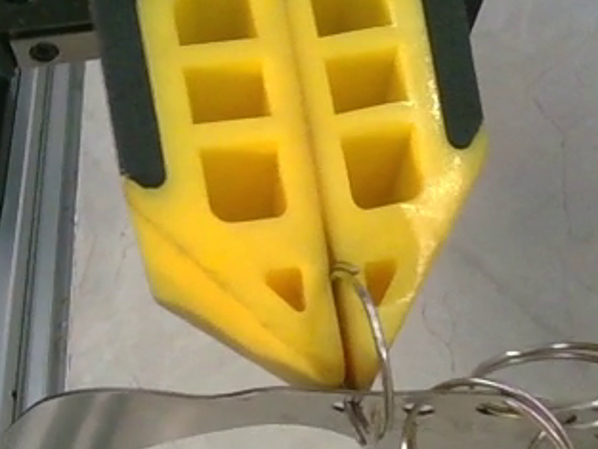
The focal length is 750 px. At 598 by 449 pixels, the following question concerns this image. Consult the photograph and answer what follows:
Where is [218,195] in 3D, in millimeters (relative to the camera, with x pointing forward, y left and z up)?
(104, 11, 4)

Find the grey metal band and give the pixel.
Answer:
(75,448)

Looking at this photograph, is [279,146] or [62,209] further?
[62,209]

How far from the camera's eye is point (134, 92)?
0.10 m

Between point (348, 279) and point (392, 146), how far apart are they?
20 mm

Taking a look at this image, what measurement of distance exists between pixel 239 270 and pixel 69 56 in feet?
0.25

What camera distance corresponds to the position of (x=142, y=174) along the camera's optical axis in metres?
0.10

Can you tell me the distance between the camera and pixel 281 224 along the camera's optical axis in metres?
0.10

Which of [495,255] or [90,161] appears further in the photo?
[90,161]

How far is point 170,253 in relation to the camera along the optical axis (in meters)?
0.10

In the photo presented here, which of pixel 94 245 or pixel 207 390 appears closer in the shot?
pixel 207 390

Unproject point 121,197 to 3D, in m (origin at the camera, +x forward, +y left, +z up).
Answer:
(0.358, 0.085, 0.013)

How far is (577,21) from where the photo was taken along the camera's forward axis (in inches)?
16.06

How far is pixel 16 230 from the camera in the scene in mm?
350

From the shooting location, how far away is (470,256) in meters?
0.32

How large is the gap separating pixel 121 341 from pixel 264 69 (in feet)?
0.75

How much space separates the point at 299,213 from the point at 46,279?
0.856ft

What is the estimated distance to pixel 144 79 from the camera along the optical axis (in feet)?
0.32
